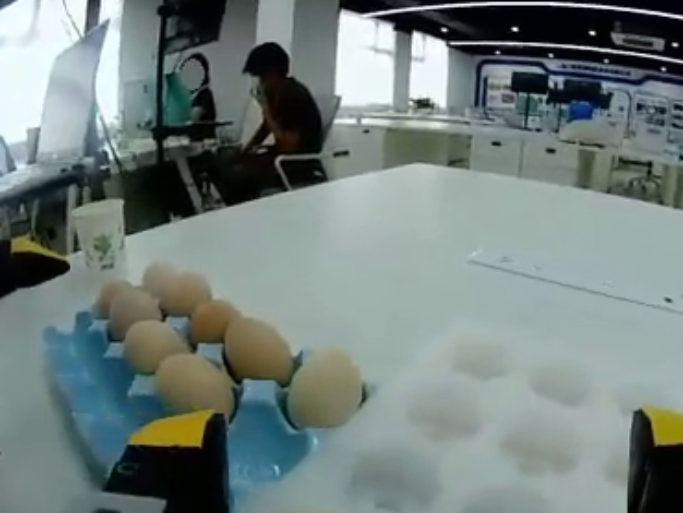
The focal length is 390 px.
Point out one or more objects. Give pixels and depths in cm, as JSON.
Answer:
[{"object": "white tray", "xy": [569, 427], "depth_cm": 15.5}]

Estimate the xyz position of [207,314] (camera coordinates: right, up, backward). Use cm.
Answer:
(-8.7, -3.7, -23.7)

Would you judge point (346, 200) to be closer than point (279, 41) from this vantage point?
Yes

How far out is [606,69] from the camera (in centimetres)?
459.9

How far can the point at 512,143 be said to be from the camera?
2373mm

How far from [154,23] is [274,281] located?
4.995m

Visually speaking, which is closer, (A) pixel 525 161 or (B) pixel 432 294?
(B) pixel 432 294

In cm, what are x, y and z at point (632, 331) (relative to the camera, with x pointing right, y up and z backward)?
(24.9, -7.1, -26.7)

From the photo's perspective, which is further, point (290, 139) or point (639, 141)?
point (639, 141)

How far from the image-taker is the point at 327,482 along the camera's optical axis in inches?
5.66

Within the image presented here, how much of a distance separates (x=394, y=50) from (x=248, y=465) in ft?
21.867

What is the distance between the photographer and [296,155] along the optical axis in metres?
2.011

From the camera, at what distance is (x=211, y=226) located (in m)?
0.589

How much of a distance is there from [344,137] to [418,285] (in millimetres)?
3110

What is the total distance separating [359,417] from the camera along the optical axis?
0.179m

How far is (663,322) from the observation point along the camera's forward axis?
0.880ft

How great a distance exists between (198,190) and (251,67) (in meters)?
0.748

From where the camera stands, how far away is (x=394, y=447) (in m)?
0.160
